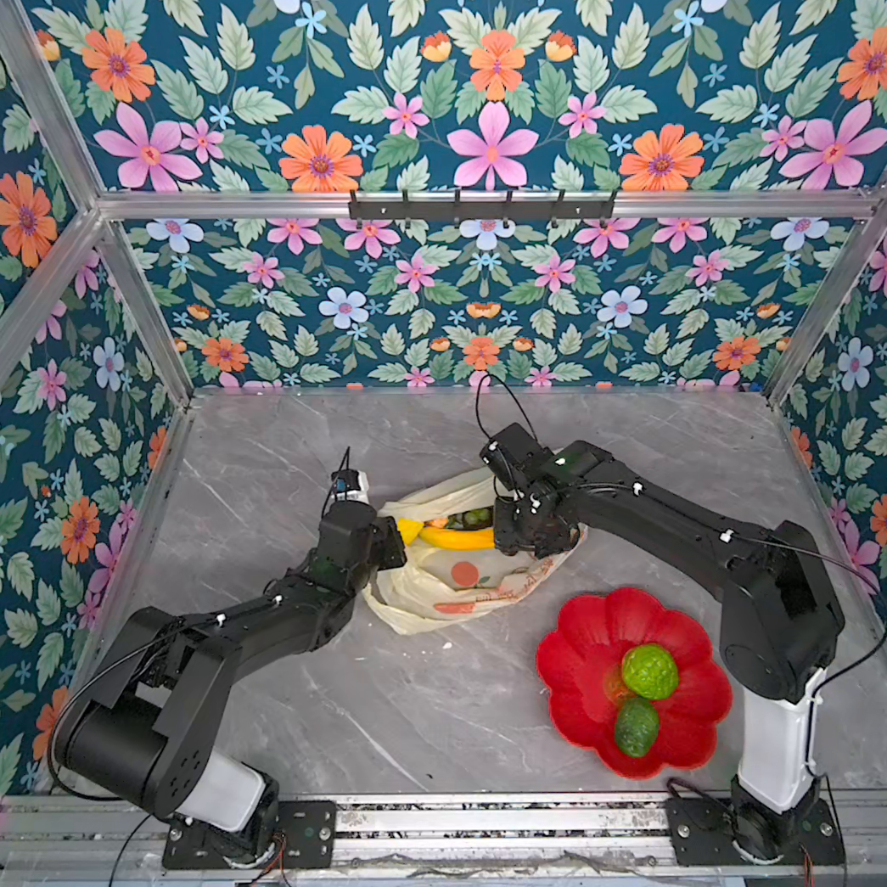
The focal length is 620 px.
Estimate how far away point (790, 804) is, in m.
0.625
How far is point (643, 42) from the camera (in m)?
0.790
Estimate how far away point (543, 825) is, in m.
0.775
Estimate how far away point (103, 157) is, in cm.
90.3
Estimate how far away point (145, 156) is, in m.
0.904
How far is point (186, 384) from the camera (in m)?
1.250
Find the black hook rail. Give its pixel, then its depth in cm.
(563, 207), 93.5 cm
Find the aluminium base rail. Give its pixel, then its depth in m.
(586, 840), 0.753 m
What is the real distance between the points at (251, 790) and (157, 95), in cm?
87.1
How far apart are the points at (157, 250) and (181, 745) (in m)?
0.844
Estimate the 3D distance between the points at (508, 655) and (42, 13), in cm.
103.1
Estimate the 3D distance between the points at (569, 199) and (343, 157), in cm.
33.9
